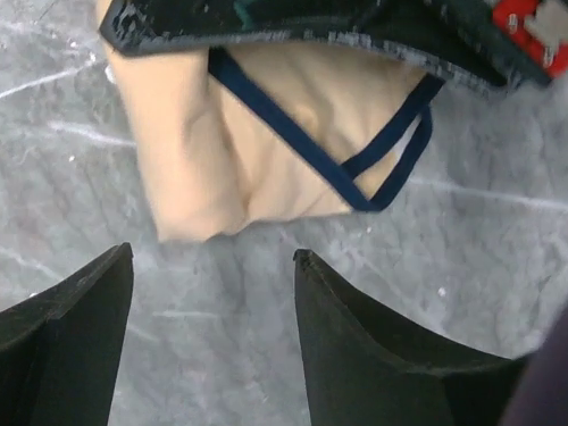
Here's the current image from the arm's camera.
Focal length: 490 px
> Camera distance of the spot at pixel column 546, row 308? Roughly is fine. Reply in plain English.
It's about 247 millimetres away.
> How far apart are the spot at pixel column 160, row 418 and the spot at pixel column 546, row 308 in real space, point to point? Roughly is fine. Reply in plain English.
193 millimetres or so.
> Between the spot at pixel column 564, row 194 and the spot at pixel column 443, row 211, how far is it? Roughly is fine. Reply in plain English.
Somewhere around 53 millimetres.
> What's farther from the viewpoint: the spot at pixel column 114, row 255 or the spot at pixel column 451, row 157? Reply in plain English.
The spot at pixel column 451, row 157, by depth.
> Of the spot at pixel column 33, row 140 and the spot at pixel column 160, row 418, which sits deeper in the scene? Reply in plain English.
the spot at pixel column 160, row 418
